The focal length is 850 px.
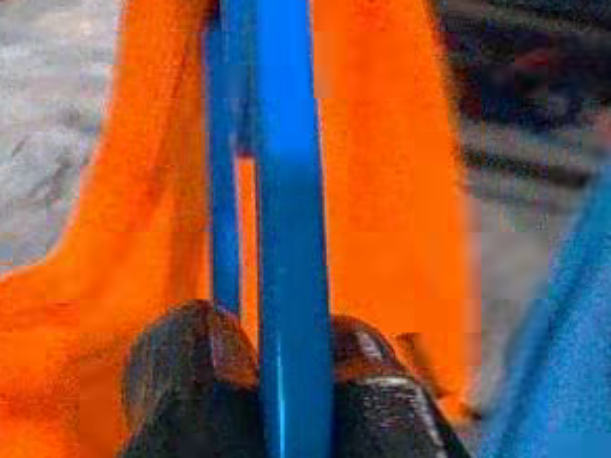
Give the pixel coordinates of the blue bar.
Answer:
[289, 375]

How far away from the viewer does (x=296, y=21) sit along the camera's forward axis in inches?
3.34

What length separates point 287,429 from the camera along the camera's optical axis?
66 millimetres

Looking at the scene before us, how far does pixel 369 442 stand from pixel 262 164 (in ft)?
0.09

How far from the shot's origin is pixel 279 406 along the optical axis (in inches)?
2.64

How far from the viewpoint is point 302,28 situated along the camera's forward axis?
0.277 ft

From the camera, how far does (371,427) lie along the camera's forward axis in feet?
0.22

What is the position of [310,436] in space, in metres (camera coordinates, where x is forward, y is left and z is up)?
(0.067, 0.000, -0.017)

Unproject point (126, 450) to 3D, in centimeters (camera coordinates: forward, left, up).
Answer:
(6.6, 1.4, -1.8)

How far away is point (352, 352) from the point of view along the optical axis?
0.08 meters

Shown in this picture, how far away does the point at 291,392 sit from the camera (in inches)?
2.67

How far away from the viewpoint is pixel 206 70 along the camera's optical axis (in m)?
0.15
